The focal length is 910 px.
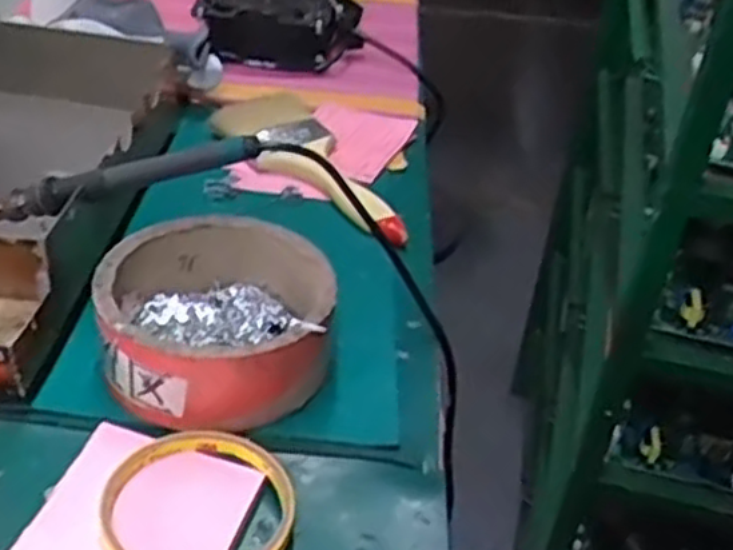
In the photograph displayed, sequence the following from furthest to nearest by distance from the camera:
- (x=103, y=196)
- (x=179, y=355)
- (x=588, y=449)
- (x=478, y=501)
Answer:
(x=478, y=501) → (x=588, y=449) → (x=103, y=196) → (x=179, y=355)

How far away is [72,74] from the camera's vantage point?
660 millimetres

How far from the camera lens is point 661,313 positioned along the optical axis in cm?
70.3

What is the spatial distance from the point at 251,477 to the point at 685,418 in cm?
53.7

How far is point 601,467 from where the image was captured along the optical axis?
0.751 m

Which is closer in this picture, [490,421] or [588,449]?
[588,449]

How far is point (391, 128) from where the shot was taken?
699mm

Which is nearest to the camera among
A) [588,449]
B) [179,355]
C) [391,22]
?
[179,355]

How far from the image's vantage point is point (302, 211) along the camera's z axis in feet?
2.041

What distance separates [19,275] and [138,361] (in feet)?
0.267

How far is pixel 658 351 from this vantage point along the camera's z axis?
67.7 cm

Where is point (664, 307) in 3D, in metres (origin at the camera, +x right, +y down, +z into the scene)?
(0.230, 0.025, 0.704)

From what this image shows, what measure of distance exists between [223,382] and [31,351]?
3.98 inches

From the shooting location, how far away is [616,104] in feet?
3.164

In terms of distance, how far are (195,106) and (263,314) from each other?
0.262m

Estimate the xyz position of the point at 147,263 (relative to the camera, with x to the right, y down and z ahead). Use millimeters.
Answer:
(-125, -6, 512)

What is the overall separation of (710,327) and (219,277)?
0.394 m

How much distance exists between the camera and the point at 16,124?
644 mm

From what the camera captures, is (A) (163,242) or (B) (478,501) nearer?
(A) (163,242)

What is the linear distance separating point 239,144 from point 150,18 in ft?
0.975

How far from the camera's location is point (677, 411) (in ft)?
2.721

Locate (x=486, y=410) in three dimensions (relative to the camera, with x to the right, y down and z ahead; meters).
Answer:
(0.192, 0.217, 1.451)

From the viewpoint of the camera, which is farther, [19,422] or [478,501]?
[478,501]
